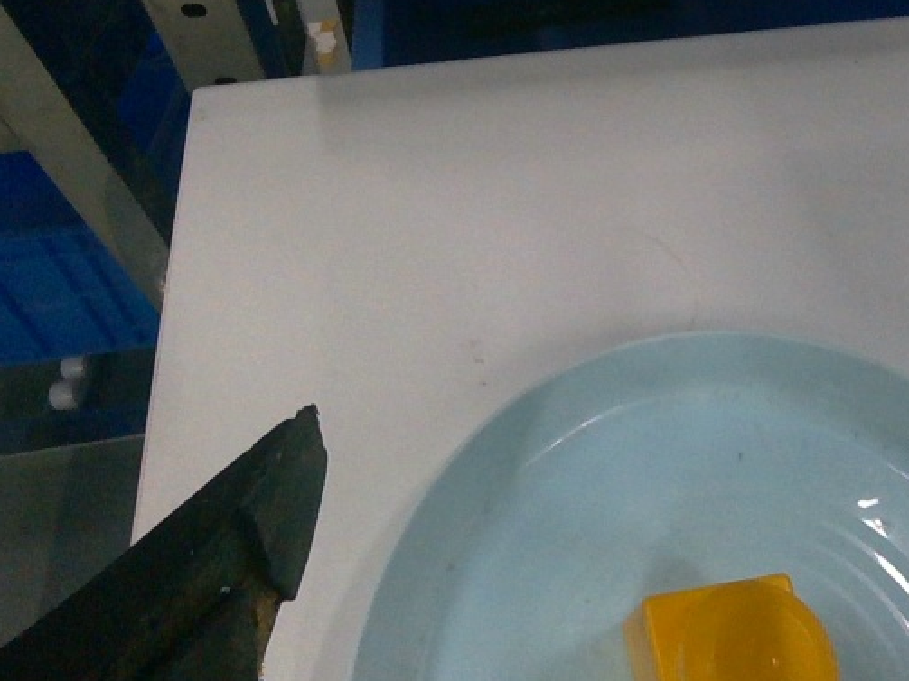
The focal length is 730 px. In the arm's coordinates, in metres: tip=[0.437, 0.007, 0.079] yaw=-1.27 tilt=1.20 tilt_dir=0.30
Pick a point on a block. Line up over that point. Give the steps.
Block: pixel (736, 647)
Where the gripper would land: (594, 621)
Error right in the picture ≈ 0.022 m
Error up in the picture ≈ -0.016 m
Picture right, in the arm's axes = (cos(yaw), sin(yaw)) = (cos(-1.27), sin(-1.27)) = (0.296, -0.955)
Picture up, in the arm's axes = (-sin(yaw), cos(yaw)) = (0.955, 0.296)
Move = error right × picture right + error up × picture up = 0.022 × (0.296, -0.955) + (-0.016) × (0.955, 0.296) = (-0.009, -0.026) m
Target = tip + move = (0.437, 0.007) + (-0.009, -0.026) = (0.428, -0.019) m
Length of the move = √((-0.009)² + (-0.026)²) = 0.028 m
Already lined up (within 0.02 m)? 0.028 ≥ 0.02, so no
